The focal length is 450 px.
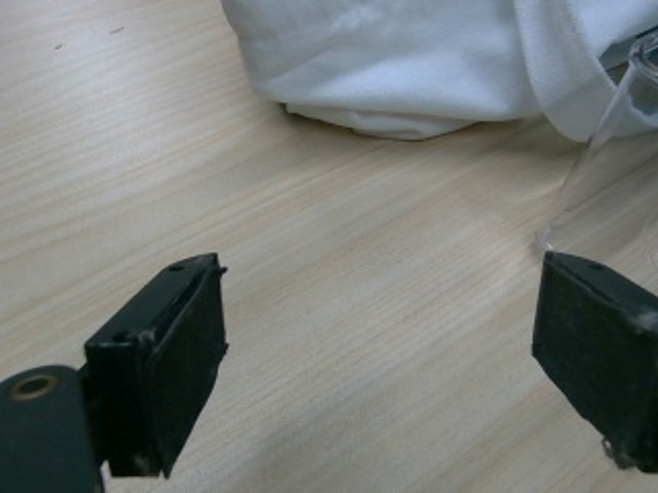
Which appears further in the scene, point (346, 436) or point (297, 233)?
point (297, 233)

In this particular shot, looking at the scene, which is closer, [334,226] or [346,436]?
[346,436]

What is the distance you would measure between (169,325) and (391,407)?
84mm

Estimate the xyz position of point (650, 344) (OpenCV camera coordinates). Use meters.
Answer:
(0.047, 0.014, 0.063)

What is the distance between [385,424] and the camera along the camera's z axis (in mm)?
131

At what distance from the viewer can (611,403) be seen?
0.233 ft

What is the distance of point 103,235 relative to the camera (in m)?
0.17

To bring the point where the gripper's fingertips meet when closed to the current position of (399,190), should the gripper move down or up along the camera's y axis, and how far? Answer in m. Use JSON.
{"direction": "up", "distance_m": 0.031}

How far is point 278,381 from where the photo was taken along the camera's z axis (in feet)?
0.46

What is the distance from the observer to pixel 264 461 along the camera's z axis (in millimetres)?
126

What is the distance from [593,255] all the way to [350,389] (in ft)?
0.35

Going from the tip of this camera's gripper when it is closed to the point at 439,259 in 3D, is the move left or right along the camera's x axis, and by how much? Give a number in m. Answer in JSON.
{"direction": "right", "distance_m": 0.027}

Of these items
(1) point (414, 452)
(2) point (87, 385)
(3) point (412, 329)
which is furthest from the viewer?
(3) point (412, 329)

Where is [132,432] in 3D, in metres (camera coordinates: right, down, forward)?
(-0.029, 0.027, 0.066)

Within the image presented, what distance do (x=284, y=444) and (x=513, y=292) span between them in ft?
0.30

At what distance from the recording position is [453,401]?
0.13 m

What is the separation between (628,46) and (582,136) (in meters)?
0.04

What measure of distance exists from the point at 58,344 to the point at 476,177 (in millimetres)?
169

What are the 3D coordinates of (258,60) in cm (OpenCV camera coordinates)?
(-2.7, -7.2, 17.4)

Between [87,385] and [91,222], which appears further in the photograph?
[91,222]

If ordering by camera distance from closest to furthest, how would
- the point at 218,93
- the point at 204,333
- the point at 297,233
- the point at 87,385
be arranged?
the point at 87,385 < the point at 204,333 < the point at 297,233 < the point at 218,93

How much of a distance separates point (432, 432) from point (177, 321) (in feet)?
0.29

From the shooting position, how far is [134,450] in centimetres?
6.7

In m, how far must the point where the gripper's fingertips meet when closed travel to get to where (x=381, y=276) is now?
0.05

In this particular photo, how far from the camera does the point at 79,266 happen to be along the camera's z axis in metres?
0.17

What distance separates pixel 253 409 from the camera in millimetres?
134

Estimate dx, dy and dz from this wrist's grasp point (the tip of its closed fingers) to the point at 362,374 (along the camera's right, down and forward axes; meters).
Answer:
(-0.003, 0.033, 0.027)
